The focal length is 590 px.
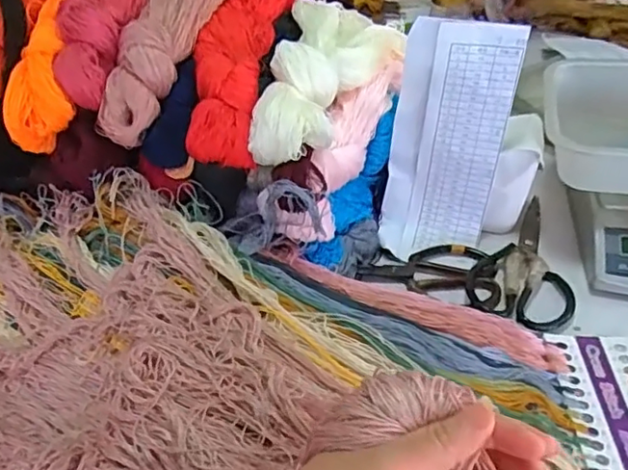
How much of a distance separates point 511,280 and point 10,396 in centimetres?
53.7

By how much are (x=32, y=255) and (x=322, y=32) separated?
1.356 feet

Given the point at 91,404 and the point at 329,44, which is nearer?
the point at 91,404

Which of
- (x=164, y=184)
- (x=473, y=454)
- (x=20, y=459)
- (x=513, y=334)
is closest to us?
(x=473, y=454)

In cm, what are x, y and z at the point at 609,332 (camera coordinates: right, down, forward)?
(29.9, 10.0, 60.7)

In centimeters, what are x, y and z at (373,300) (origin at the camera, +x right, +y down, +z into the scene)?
(6.1, 6.9, 61.4)

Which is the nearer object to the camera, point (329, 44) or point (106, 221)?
point (106, 221)

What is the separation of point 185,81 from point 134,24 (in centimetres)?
7.5

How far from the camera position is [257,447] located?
0.47m

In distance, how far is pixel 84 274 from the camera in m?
0.60

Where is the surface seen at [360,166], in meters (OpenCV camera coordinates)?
(0.053, -0.078, 0.683)

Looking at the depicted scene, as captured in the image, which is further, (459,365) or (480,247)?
(480,247)

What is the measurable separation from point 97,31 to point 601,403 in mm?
612

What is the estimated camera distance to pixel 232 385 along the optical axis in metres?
0.51

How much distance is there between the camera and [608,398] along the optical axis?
0.55 m

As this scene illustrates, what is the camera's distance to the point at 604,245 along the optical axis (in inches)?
25.49

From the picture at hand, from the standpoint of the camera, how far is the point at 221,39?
660mm

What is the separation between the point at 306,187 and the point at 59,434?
33.6cm

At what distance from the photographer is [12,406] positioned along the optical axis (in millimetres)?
551

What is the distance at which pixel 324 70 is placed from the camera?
63.5 cm

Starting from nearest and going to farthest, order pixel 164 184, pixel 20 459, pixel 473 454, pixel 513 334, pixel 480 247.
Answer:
pixel 473 454
pixel 20 459
pixel 513 334
pixel 164 184
pixel 480 247

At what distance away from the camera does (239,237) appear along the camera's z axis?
652mm

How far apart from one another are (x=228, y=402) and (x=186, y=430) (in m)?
0.05
